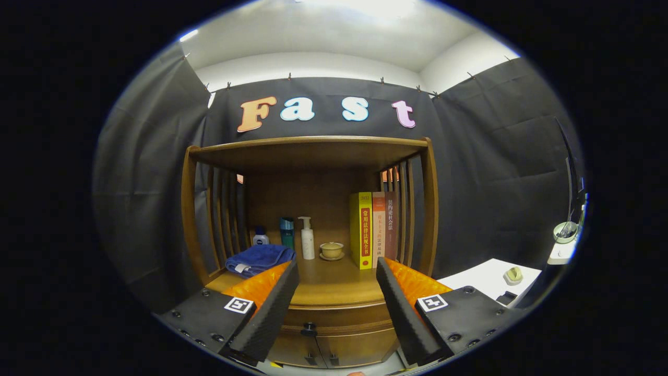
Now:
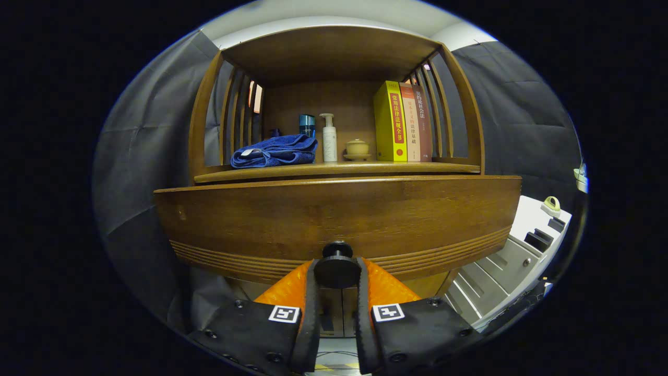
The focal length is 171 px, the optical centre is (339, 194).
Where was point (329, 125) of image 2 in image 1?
[306, 228]
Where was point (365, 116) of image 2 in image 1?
[341, 211]
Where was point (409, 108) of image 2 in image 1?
[379, 222]
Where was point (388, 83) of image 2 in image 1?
[361, 195]
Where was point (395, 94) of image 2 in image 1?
[367, 208]
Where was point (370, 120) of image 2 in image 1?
[346, 217]
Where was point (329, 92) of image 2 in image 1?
[307, 186]
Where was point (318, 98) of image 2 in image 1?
[296, 191]
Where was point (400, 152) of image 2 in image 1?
[365, 263]
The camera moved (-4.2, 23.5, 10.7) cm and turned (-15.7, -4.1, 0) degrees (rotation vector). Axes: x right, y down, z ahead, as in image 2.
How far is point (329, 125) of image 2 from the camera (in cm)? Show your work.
In image 1: (306, 228)
Lens distortion: too large to triangulate
Estimated depth ≈ 52.9 cm
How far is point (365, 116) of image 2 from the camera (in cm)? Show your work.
In image 1: (341, 211)
Lens distortion: too large to triangulate
Estimated depth ≈ 57.9 cm
